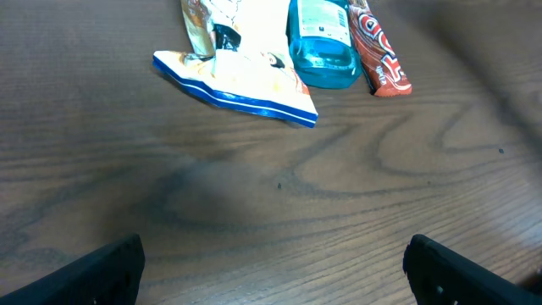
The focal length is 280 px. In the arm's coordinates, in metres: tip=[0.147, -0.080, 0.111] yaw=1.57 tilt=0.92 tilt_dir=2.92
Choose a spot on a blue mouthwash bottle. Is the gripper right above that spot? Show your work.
Blue mouthwash bottle: at (324, 55)
Going straight down, the gripper lands at: (224, 266)
Error right in the picture: about 0.078 m
Error up in the picture: about 0.192 m
Picture right, in the arm's axes = (cos(yaw), sin(yaw)) = (cos(1.57), sin(1.57)) = (0.001, 1.000)
Picture up, in the arm's axes = (-sin(yaw), cos(yaw)) = (-1.000, 0.001)
Move = error right * picture right + error up * picture up = 0.078 * (0.001, 1.000) + 0.192 * (-1.000, 0.001) = (-0.192, 0.078) m
New position = tip + move = (0.147, -0.080) + (-0.192, 0.078) = (-0.045, -0.002) m
Distance to move = sqrt((-0.192)^2 + 0.078^2) = 0.207 m
Lined up (within 0.02 m)? 0.207 >= 0.02, so no
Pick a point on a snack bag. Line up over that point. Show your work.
Snack bag: at (238, 73)
Going straight down, the gripper lands at: (224, 266)
Error right in the picture: about -0.006 m, ignoring height (the point only appears right of the landing spot because of the viewpoint)
Error up in the picture: about 0.142 m
Picture right, in the arm's axes = (cos(yaw), sin(yaw)) = (cos(1.57), sin(1.57)) = (0.001, 1.000)
Picture up, in the arm's axes = (-sin(yaw), cos(yaw)) = (-1.000, 0.001)
Move = error right * picture right + error up * picture up = -0.006 * (0.001, 1.000) + 0.142 * (-1.000, 0.001) = (-0.142, -0.006) m
New position = tip + move = (0.147, -0.080) + (-0.142, -0.006) = (0.005, -0.086) m
Distance to move = sqrt((-0.142)^2 + (-0.006)^2) = 0.142 m
Lined up already (within 0.02 m)? 0.142 >= 0.02, so no
